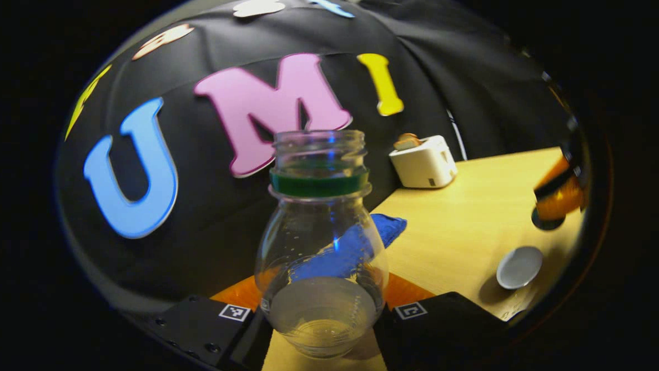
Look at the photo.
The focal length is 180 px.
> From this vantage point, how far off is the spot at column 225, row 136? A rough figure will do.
34 cm
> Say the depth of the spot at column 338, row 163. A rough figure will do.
7 cm
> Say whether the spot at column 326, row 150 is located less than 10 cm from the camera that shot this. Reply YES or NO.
YES
